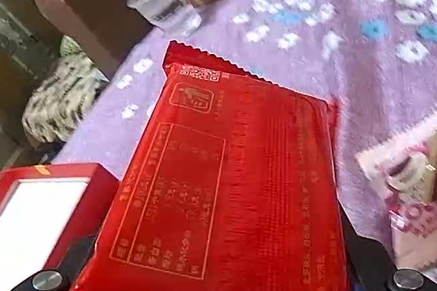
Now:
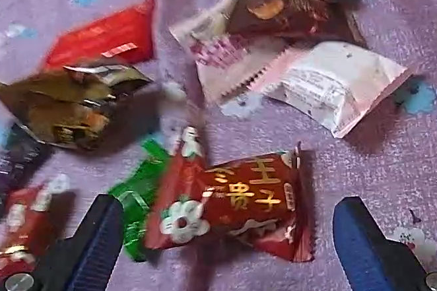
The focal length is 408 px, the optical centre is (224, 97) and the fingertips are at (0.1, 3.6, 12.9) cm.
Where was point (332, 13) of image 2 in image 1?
out of view
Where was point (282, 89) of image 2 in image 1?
out of view
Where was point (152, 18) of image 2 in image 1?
[335, 137]
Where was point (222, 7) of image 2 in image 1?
[423, 139]
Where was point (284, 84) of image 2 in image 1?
out of view
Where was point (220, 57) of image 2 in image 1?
[422, 223]
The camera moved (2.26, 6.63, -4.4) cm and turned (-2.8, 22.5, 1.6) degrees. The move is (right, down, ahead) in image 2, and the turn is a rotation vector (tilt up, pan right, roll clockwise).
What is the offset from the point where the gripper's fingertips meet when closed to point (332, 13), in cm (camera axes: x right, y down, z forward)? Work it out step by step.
Match in image 1: out of view, so can't triangulate
Estimated depth: about 21.9 cm
Right of the camera: about 6.0 cm
Down from the camera: about -4.7 cm
Offset = (right, down, depth) - fingertips = (6.0, -4.7, 21.9) - (0.1, 3.6, 12.9) = (5.9, -8.3, 9.0) cm
Would closing now pinch that exact spot? no
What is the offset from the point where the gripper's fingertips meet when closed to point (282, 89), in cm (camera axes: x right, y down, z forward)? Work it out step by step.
Match in image 1: out of view, so can't triangulate
Estimated depth: about 19.7 cm
Right of the camera = (x - centre x) * depth / focal length = (282 - 224) * 19.7 / 408 = 2.8 cm
Down from the camera = (y - centre y) * depth / focal length = (89 - 97) * 19.7 / 408 = -0.4 cm
Offset = (right, down, depth) - fingertips = (2.8, -0.4, 19.7) - (0.1, 3.6, 12.9) = (2.7, -4.0, 6.8) cm
Would closing now pinch that exact spot? no
